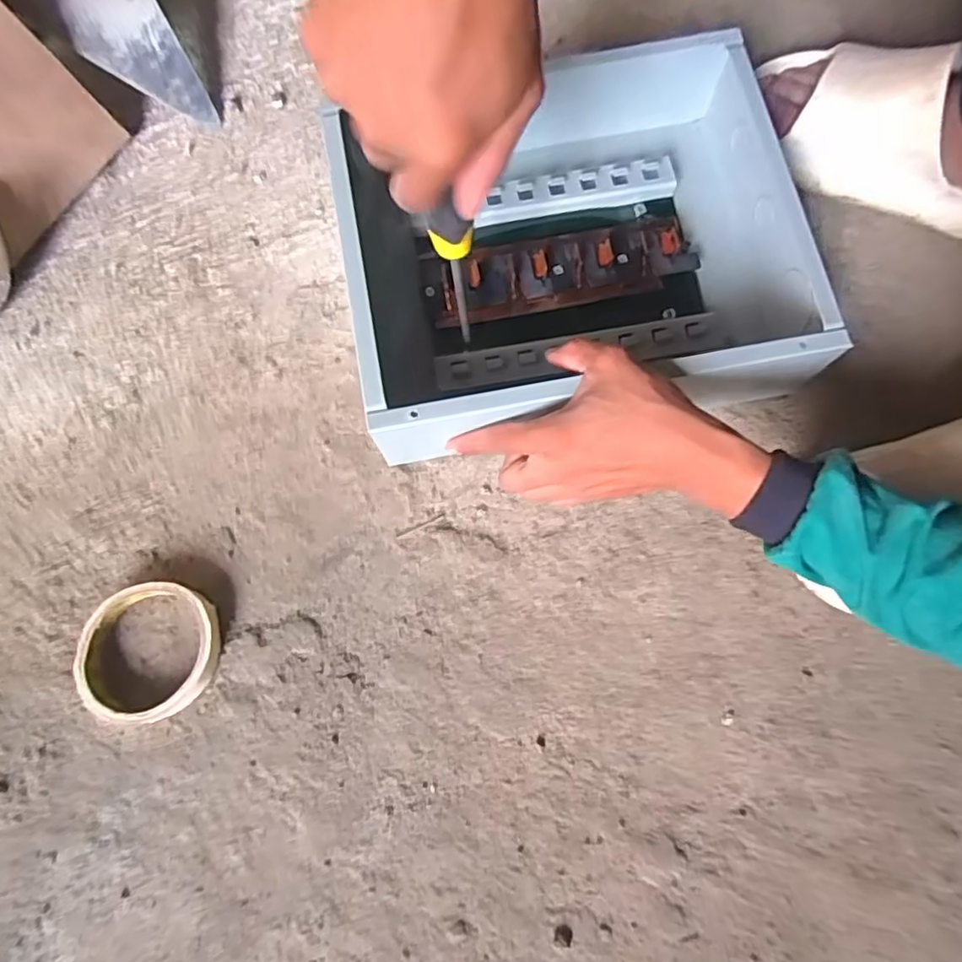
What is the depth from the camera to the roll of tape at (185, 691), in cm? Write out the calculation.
Opposite edges: (75, 653), (221, 653)
True size across the line of sight ≈ 9.6 cm
Size in the image = 221 - 75 = 146 px
Focal length ≈ 610 px
Distance from the camera = focal length × true size / size in the image = 610 × 9.6 / 146 = 40.1 cm
